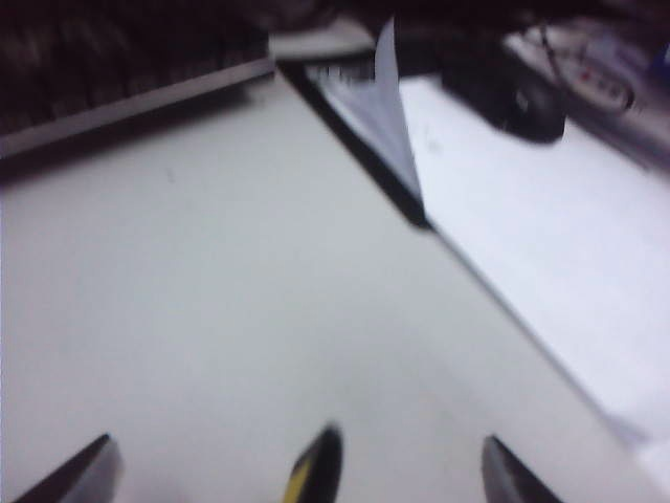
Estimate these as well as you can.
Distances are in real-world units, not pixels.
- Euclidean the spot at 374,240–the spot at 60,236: 144 mm
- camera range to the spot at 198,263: 210 mm
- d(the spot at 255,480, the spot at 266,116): 224 mm
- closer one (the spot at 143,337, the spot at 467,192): the spot at 143,337
